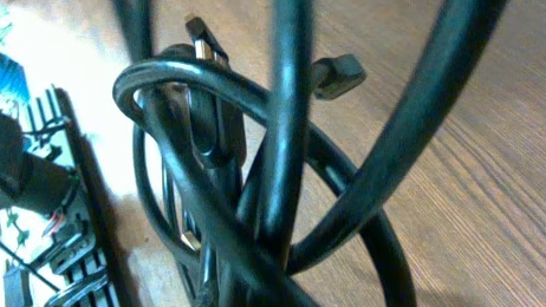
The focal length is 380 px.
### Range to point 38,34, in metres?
I'd estimate 0.664 m.

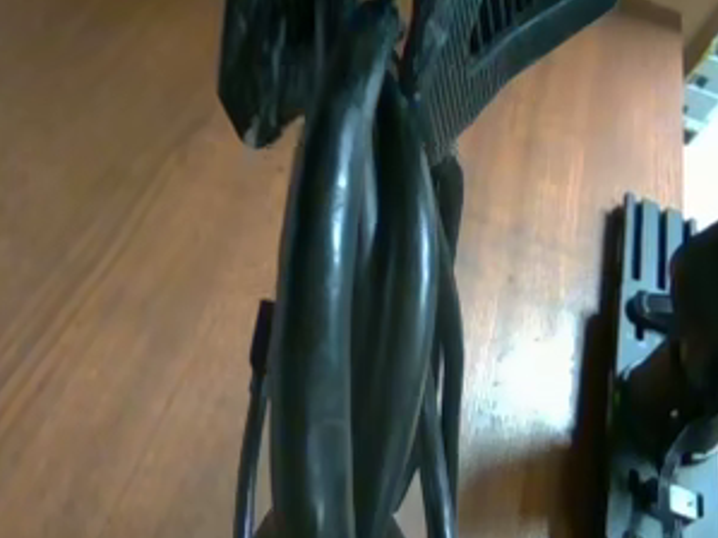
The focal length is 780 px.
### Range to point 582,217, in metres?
I'd estimate 0.616 m.

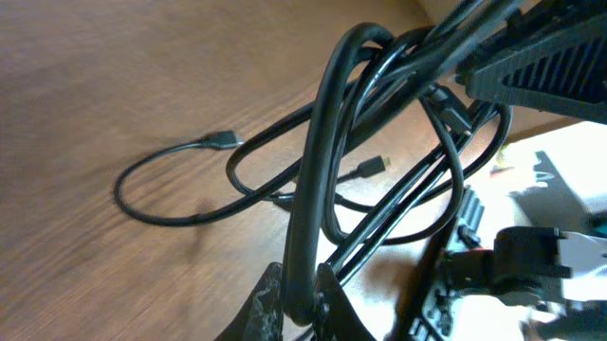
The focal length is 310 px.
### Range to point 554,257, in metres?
I'd estimate 0.345 m.

